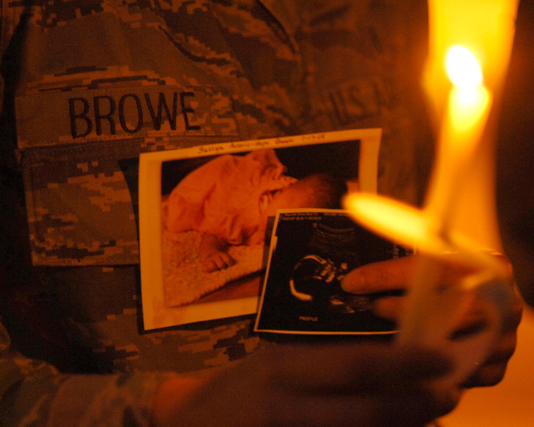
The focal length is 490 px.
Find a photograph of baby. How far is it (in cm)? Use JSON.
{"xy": [239, 212], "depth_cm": 25.5}
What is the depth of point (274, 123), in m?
0.286
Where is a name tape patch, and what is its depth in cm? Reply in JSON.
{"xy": [122, 114], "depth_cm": 24.7}
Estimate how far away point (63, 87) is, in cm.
24.2
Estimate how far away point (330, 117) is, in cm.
29.5
